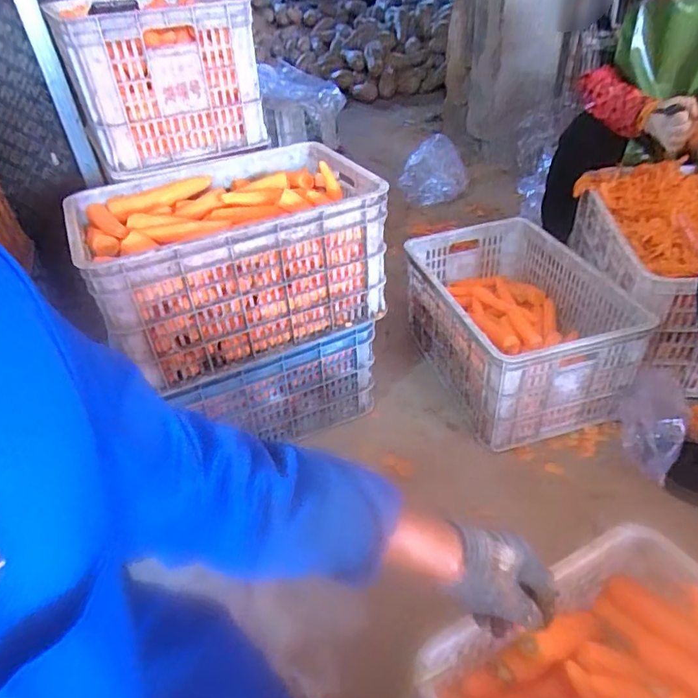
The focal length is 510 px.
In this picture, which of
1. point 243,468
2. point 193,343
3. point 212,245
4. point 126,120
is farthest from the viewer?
point 126,120

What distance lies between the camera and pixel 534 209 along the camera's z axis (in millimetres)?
1820

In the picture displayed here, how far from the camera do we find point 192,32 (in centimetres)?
100.4

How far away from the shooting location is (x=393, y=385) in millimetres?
1267

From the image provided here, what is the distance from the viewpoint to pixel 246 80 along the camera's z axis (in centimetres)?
109.1

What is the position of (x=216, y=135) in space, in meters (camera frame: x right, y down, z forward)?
(-0.289, -0.466, 1.100)

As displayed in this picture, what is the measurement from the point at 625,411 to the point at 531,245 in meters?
0.492

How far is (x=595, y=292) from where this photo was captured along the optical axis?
1.159 metres

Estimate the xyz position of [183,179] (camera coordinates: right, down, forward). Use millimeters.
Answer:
(-351, -359, 1067)

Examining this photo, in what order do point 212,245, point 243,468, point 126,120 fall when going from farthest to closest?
point 126,120, point 212,245, point 243,468

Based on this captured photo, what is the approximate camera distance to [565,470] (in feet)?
3.446

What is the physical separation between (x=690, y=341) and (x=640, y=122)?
0.556 metres

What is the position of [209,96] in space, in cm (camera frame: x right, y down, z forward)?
(-29.4, -53.1, 106.0)

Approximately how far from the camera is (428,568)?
45.9cm

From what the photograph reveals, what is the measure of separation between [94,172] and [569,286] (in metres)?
1.328

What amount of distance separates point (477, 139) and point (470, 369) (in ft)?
5.341

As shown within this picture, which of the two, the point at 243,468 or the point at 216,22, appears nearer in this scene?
the point at 243,468

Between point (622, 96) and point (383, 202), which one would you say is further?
point (622, 96)

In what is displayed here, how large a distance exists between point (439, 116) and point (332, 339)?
2.121m

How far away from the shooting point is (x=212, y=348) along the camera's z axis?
2.982 ft

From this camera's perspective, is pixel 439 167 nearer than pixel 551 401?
No

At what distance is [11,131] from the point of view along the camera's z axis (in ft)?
4.897

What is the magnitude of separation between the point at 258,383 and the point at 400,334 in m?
0.555
